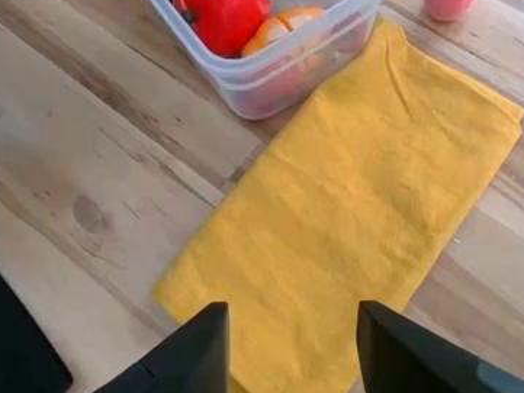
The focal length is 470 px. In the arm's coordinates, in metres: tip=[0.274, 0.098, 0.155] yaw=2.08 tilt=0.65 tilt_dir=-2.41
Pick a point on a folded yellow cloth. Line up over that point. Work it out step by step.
Folded yellow cloth: at (346, 226)
Where the gripper would land: (321, 349)
Gap right in the image ≈ 0.017 m
Gap up in the image ≈ 0.072 m
Image right, in the arm's axes = (cos(yaw), sin(yaw)) = (cos(2.08), sin(2.08)) = (-0.487, 0.873)
Image up, in the arm's axes = (-sin(yaw), cos(yaw)) = (-0.873, -0.487)
Move = gap right × image right + gap up × image up = 0.017 × (-0.487, 0.873) + 0.072 × (-0.873, -0.487) = (-0.071, -0.020) m
Target = tip + move = (0.274, 0.098) + (-0.071, -0.020) = (0.203, 0.078) m
Distance to move = √((-0.071)² + (-0.020)²) = 0.074 m
Lined up already (within 0.02 m)? 0.074 ≥ 0.02, so no
